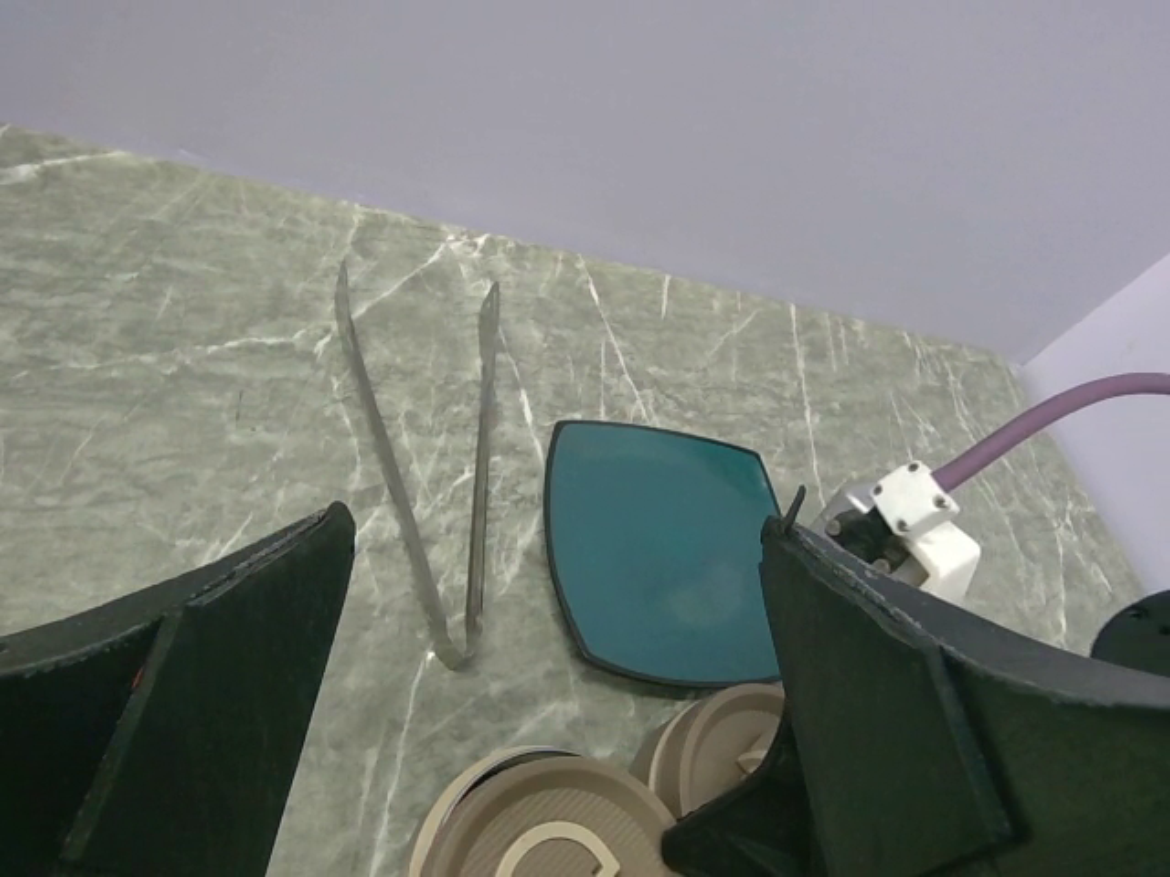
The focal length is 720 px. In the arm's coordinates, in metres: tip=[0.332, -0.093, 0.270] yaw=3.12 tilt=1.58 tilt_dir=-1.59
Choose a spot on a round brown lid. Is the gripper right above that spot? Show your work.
Round brown lid: pixel (567, 817)
Spot straight below the gripper: (351, 805)
Offset right in the image ~ 0.080 m
Offset up in the image ~ -0.010 m
Image right, in the arm's axes = (cos(yaw), sin(yaw)) = (cos(3.12), sin(3.12)) = (-1.000, 0.022)
Image up, in the arm's axes = (-sin(yaw), cos(yaw)) = (-0.022, -1.000)
Move = offset right * image right + offset up * image up = 0.080 * (-1.000, 0.022) + (-0.010) * (-0.022, -1.000) = (-0.080, 0.012) m
Goal = tip + move = (0.332, -0.093) + (-0.080, 0.012) = (0.252, -0.081) m
Distance to move = sqrt((-0.080)**2 + 0.012**2) = 0.081 m
Lined up (within 0.02 m)? 0.081 >= 0.02, so no
